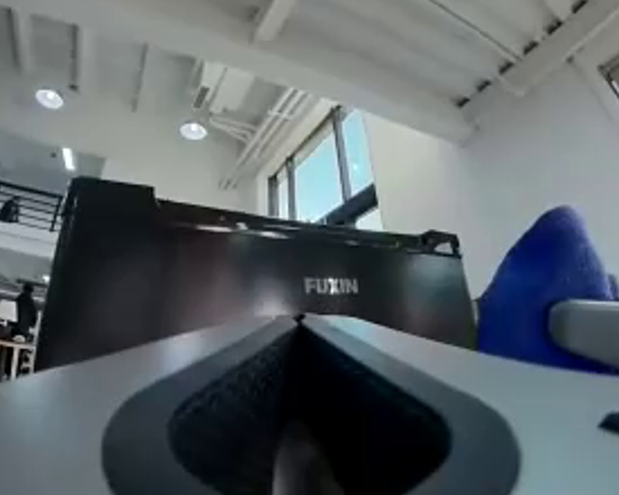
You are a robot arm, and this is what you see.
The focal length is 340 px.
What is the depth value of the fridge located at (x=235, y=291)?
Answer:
0.25 m
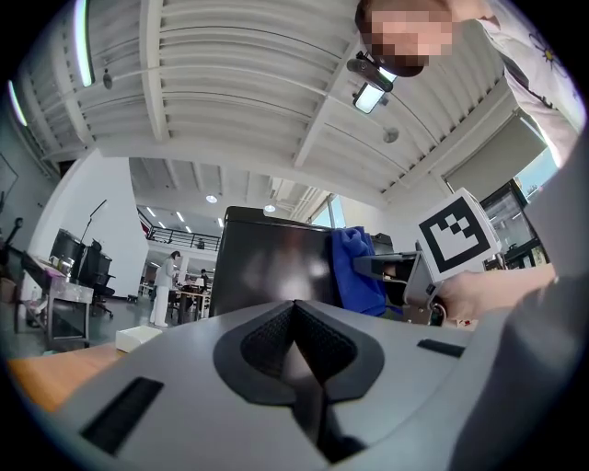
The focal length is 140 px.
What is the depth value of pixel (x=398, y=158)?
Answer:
1.80 m
